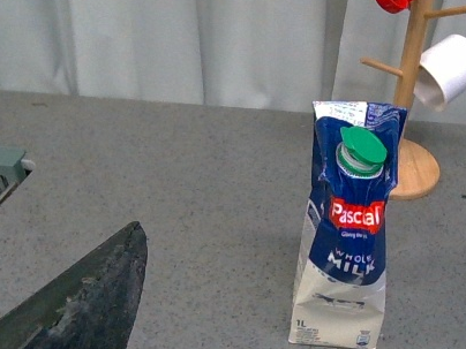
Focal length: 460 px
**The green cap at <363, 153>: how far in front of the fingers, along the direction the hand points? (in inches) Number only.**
6.8

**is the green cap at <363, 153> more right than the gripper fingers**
yes

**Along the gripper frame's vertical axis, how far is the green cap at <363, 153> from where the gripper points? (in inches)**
2.9 down

